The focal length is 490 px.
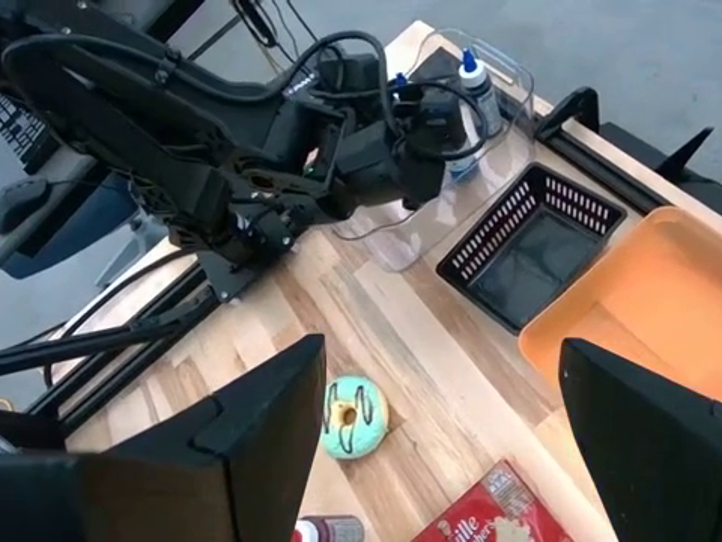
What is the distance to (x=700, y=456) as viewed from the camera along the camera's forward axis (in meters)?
0.06

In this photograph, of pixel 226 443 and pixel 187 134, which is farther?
pixel 187 134

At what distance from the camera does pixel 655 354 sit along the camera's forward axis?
0.42m

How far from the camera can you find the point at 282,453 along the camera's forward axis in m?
0.08

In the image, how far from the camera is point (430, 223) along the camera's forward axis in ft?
1.91

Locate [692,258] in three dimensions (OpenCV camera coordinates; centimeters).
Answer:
(30.4, -1.2, 42.3)

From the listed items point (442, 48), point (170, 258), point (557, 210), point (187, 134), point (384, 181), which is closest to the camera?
point (384, 181)

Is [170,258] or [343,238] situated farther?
[170,258]

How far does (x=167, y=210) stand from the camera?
526mm

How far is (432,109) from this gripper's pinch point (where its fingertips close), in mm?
368

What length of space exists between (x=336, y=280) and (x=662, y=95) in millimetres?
1361

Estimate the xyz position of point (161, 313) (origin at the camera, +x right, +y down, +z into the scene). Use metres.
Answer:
(-0.270, 0.059, 0.689)

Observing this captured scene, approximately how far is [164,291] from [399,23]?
182.2cm

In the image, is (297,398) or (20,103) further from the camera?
(20,103)

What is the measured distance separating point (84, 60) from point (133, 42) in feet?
0.12

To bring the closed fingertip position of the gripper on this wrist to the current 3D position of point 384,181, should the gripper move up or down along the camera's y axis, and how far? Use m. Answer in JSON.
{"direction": "up", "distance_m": 0.089}

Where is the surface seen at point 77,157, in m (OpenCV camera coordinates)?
(-0.479, -0.193, 0.866)

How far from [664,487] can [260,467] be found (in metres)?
0.06

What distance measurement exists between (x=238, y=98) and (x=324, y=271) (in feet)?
0.90

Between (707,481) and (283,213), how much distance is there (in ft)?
2.10

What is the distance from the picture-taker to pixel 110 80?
379 mm

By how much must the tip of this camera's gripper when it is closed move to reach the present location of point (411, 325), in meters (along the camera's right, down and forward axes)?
(0.037, 0.042, 0.431)

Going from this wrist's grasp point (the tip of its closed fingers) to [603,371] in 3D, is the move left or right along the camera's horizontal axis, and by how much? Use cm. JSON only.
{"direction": "right", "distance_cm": 2.4}

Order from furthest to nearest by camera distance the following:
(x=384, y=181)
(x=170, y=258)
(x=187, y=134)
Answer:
(x=170, y=258) → (x=187, y=134) → (x=384, y=181)

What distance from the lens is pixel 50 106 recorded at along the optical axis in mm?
408

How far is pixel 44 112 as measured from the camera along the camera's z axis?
1.370 feet

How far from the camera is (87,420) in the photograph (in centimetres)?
69.3
